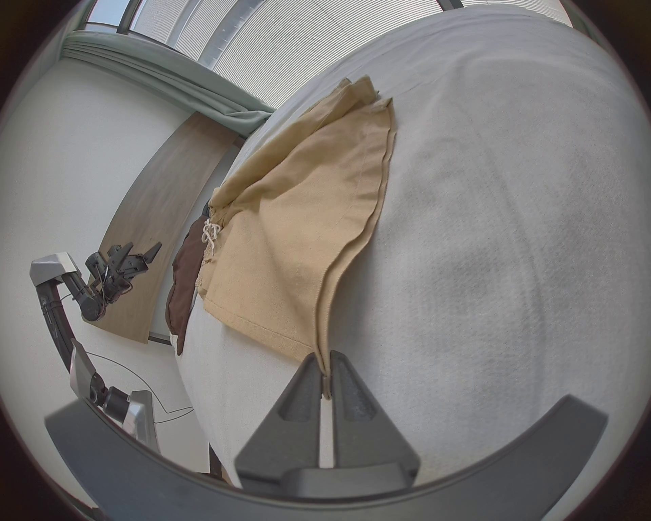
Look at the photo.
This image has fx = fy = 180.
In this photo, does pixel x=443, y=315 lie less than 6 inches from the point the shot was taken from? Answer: yep
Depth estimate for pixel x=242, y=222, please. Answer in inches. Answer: roughly 9.0 inches
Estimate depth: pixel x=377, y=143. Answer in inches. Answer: roughly 4.7 inches
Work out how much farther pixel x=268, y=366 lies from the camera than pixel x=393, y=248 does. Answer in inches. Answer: roughly 1.3 inches
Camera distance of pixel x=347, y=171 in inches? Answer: roughly 5.1 inches
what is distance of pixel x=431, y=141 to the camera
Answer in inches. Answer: roughly 3.6 inches
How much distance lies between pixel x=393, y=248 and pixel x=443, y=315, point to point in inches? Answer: roughly 1.7 inches
